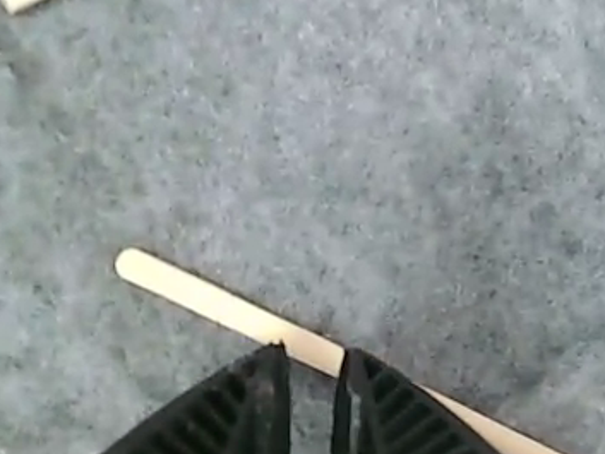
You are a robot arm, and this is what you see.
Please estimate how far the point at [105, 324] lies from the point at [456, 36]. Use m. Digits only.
0.091
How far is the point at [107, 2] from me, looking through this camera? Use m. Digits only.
0.141
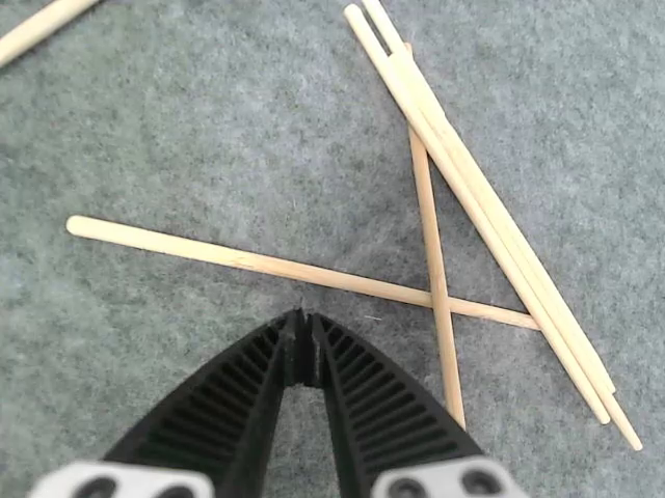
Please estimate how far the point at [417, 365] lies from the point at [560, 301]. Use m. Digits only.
0.071
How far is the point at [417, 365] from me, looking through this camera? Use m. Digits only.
0.168
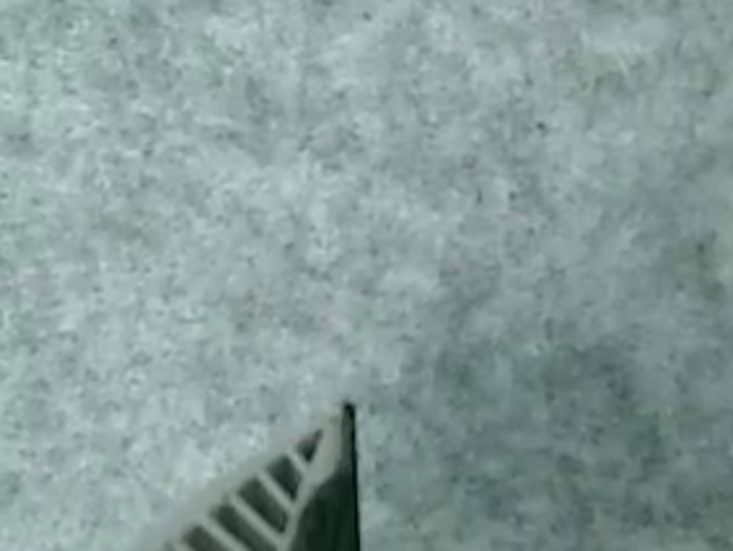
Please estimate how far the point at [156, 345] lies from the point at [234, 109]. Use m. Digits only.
0.031
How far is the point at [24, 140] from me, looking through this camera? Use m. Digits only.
0.153
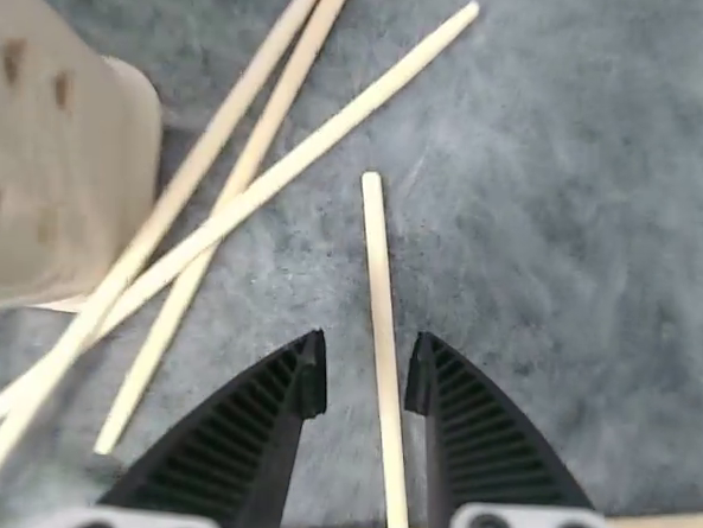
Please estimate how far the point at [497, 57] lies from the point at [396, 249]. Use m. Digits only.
0.064
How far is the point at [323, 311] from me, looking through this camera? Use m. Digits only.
0.155
